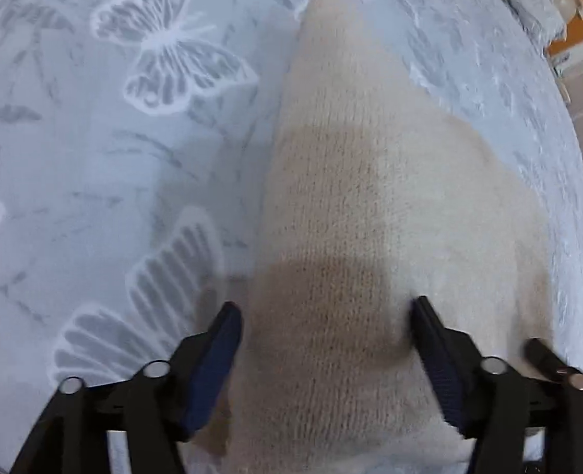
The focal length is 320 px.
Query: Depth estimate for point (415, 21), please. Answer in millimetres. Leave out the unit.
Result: 329
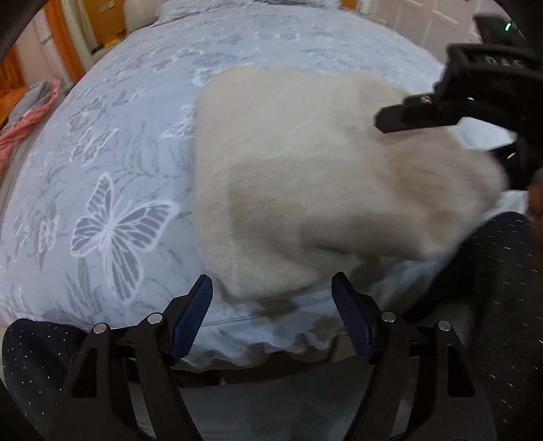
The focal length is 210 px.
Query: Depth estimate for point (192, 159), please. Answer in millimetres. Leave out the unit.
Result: 214
